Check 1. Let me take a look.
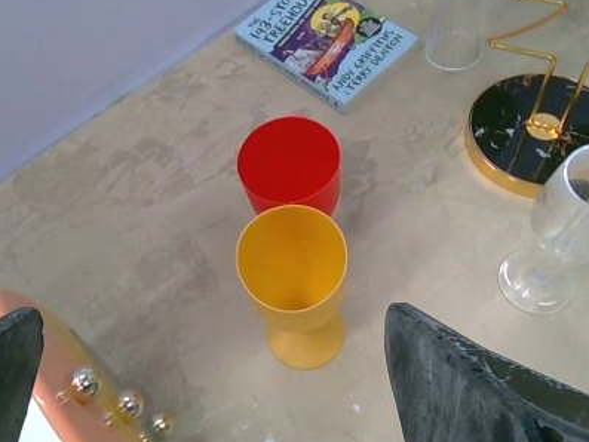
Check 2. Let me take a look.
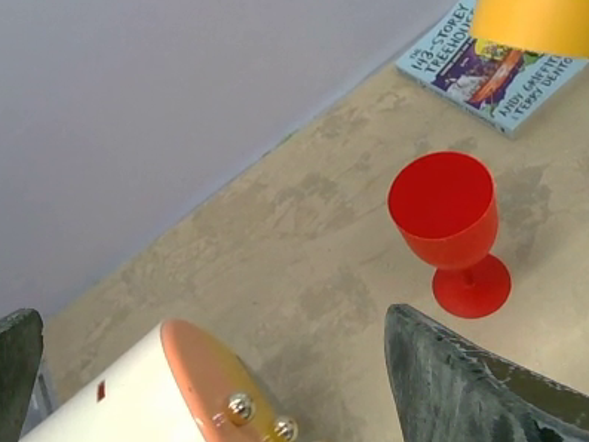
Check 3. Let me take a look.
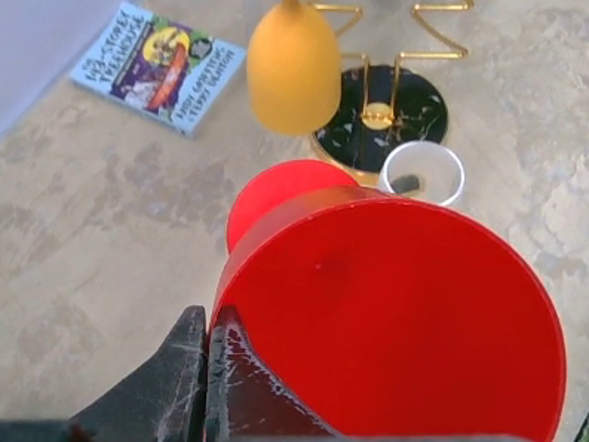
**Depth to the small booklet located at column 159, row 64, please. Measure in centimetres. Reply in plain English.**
I'd estimate 71.0 cm.

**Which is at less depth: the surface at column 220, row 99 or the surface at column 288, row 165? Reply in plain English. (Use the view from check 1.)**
the surface at column 288, row 165

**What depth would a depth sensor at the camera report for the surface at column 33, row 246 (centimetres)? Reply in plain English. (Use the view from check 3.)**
62.6 cm.

